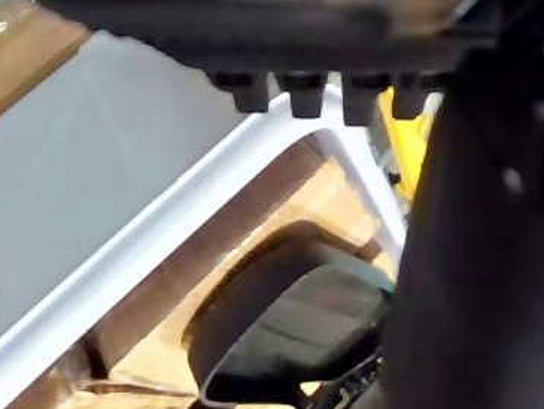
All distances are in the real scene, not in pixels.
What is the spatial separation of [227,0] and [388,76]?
4.0 centimetres

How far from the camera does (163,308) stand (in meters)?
0.34

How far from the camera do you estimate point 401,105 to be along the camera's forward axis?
0.10m

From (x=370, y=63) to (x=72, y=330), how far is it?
0.30 meters

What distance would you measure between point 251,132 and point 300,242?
0.341 feet

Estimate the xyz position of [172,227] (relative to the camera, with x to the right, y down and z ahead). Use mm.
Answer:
(-65, 15, 305)

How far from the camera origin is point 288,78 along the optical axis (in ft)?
0.32

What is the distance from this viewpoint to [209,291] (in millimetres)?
343

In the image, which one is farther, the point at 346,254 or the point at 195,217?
the point at 346,254

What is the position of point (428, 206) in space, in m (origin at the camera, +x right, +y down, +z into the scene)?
(0.022, 0.000, 0.060)

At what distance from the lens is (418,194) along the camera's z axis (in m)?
0.06

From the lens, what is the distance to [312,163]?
0.34m

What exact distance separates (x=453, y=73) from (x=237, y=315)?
0.29 m

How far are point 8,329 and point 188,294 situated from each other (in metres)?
0.11

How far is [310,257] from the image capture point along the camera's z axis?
1.167 ft

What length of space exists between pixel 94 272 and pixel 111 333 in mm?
63

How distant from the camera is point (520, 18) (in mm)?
50

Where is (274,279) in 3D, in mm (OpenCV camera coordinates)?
(3, 55, 334)

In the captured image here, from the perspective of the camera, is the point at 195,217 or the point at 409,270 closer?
the point at 409,270

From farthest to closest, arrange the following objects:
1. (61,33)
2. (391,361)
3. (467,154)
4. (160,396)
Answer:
(61,33) → (160,396) → (391,361) → (467,154)

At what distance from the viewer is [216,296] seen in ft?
1.11

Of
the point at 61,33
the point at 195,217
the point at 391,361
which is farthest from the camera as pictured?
the point at 61,33

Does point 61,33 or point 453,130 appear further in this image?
point 61,33
